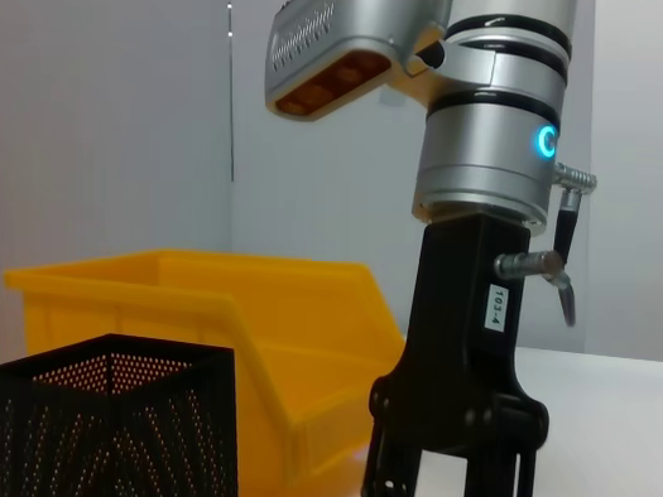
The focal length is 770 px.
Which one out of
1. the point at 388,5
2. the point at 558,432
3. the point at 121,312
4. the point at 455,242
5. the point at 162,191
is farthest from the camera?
the point at 162,191

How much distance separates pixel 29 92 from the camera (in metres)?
0.58

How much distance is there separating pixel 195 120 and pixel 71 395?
0.59m

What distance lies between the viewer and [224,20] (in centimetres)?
87.8

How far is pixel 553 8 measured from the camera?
0.30 metres

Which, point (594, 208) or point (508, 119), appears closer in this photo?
point (508, 119)

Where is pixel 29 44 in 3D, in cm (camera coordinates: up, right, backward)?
(15.6, -23.0, -58.3)

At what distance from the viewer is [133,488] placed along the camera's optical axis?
0.27m

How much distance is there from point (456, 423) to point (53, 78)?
1.529 ft

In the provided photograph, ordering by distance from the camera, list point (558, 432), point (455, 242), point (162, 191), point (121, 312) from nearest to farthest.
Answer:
point (455, 242)
point (121, 312)
point (558, 432)
point (162, 191)

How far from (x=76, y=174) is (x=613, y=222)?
527mm

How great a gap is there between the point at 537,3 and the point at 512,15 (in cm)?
1.1

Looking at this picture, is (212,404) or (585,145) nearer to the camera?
(212,404)

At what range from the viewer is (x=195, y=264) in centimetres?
55.9

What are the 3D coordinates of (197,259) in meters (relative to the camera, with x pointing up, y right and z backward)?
(-0.008, -0.098, -0.560)

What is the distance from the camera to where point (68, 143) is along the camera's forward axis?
24.78 inches

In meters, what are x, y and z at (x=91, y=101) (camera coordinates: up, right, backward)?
(0.127, -0.206, -0.657)

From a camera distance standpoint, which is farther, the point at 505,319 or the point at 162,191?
the point at 162,191

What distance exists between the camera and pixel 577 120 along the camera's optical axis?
0.78 metres

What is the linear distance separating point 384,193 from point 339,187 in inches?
2.10

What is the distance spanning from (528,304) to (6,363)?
0.61 metres

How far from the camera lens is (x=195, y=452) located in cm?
29.7

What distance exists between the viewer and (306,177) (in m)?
0.88
